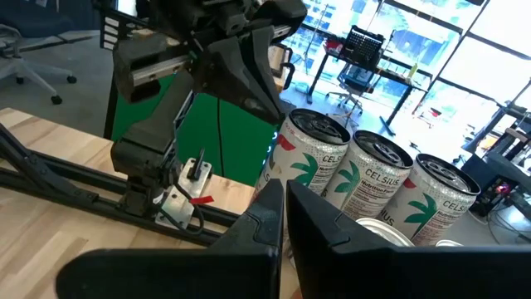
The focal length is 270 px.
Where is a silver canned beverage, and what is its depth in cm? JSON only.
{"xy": [369, 177], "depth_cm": 21.0}
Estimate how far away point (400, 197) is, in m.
0.230
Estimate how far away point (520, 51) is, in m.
3.489
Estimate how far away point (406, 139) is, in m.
3.782
